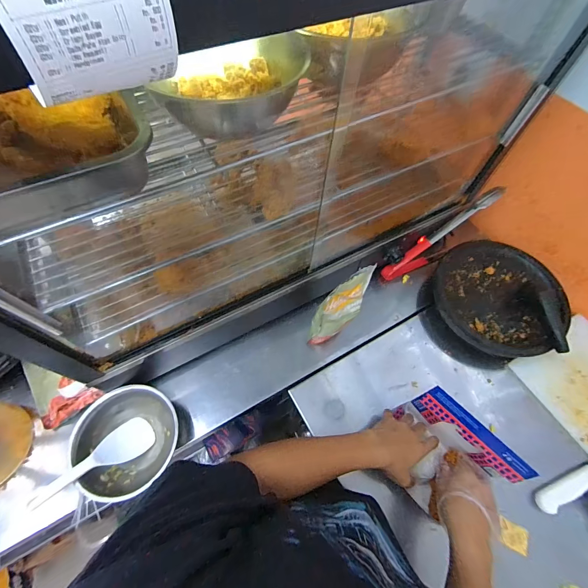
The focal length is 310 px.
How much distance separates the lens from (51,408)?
23.62 inches

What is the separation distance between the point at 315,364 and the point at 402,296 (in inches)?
20.87

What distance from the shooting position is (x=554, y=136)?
2.118ft

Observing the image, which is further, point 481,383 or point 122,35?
point 481,383

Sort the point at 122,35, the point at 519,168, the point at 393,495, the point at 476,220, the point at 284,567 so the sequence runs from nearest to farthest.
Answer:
1. the point at 122,35
2. the point at 284,567
3. the point at 393,495
4. the point at 519,168
5. the point at 476,220

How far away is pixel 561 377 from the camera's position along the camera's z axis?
0.65 m

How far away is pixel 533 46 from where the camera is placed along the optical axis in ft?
1.60

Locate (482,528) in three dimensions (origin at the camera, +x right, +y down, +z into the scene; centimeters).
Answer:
(26.0, 32.4, 42.9)

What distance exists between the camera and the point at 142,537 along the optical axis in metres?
0.20

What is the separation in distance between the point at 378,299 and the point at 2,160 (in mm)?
1024

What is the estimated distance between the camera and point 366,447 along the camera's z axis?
0.48 metres

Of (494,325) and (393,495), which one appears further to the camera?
(494,325)

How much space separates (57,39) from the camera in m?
0.15

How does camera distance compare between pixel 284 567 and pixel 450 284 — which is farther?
pixel 450 284

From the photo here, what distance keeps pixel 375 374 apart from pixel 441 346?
190 mm

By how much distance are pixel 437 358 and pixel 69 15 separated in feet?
2.44

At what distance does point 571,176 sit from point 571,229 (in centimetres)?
11.4

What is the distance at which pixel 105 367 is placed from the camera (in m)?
0.51

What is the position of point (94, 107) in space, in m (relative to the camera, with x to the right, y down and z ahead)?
(-0.236, -0.221, 0.368)

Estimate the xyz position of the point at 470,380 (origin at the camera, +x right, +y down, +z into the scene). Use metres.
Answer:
(0.379, 0.185, 0.668)

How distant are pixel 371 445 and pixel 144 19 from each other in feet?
1.75

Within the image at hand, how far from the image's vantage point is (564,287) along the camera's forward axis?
74.1cm

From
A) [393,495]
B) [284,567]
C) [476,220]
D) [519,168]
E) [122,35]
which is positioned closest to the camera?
[122,35]
